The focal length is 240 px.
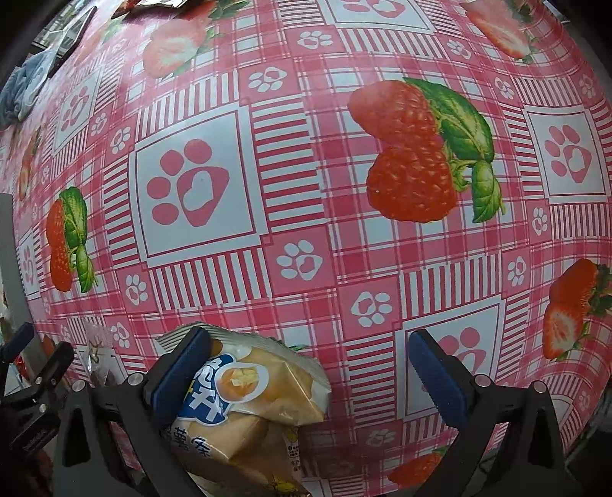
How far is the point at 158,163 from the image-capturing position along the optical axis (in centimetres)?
13.2

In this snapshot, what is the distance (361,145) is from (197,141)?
0.105 metres

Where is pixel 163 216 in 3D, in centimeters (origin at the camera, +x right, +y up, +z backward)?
(-9.8, 2.9, -13.6)

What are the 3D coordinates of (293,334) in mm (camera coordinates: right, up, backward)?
(-10, -47, -143)

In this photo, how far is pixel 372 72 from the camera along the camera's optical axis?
119mm

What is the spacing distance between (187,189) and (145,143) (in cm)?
6.1

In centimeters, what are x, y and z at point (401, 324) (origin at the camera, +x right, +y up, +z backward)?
(5.9, -4.2, -14.1)

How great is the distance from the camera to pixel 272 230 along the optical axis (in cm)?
13.5

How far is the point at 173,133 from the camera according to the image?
12.8 cm

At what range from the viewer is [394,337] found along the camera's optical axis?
14.2 cm

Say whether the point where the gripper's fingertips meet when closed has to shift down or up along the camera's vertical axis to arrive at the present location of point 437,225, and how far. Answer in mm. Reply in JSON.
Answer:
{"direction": "up", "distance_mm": 58}

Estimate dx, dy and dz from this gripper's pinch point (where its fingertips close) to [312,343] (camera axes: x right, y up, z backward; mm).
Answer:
(1, -16, -14)

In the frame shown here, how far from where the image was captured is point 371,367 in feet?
0.478

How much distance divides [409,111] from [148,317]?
23.5 centimetres

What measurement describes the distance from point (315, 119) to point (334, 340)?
13.8 centimetres

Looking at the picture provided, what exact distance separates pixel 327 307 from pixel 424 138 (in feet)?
0.410

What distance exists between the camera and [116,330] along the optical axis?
0.149m

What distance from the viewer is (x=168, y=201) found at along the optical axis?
13.4cm

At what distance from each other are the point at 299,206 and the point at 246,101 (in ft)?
0.269

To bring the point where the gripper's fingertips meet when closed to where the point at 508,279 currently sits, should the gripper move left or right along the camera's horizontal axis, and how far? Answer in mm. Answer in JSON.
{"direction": "right", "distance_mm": 153}

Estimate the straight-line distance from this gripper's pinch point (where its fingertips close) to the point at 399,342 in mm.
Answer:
63

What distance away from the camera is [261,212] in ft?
0.440
